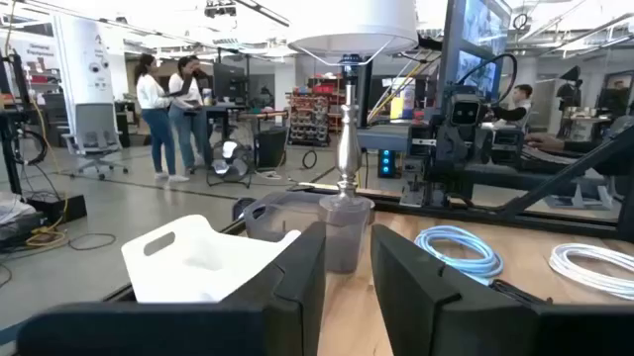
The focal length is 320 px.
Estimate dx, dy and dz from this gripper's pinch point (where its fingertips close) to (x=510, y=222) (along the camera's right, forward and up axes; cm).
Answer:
(33.3, 46.3, -5.4)

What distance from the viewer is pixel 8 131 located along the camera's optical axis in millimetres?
2431

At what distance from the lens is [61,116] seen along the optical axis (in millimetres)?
4386

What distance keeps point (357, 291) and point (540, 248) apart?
29.3cm

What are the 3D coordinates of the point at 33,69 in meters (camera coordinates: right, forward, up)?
(-3.860, 4.275, 1.507)

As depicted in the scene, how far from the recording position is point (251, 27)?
475.0 cm

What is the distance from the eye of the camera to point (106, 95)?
437.1 cm

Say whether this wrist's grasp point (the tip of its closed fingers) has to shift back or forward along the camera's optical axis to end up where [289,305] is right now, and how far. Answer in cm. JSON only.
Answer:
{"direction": "back", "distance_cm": 5.3}

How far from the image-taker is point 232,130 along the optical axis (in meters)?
4.059

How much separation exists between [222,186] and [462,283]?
3.505 m

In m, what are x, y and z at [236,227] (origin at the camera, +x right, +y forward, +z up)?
(-0.144, 0.552, -0.080)

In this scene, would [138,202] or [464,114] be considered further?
[138,202]

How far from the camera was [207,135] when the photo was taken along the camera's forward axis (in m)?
3.824

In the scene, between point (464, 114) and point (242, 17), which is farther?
point (242, 17)

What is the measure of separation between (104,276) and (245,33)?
399.8 centimetres

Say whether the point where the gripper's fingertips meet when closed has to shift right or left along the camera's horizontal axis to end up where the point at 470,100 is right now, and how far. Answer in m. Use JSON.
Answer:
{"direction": "right", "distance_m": 0.230}

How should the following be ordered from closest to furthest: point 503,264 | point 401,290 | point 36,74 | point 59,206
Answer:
point 401,290 → point 503,264 → point 59,206 → point 36,74

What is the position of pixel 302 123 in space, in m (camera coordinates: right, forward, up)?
(-0.244, 4.565, 0.829)

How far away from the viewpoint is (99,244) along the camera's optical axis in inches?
91.09

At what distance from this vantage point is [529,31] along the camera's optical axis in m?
4.188

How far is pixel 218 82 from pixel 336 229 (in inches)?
163.90

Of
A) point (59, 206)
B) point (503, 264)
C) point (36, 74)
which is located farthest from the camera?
point (36, 74)

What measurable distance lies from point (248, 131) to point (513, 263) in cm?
389.4

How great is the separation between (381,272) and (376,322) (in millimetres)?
277

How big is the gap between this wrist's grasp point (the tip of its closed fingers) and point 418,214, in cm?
54.2

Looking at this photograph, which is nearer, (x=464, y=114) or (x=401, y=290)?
(x=401, y=290)

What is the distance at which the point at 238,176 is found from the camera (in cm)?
372.3
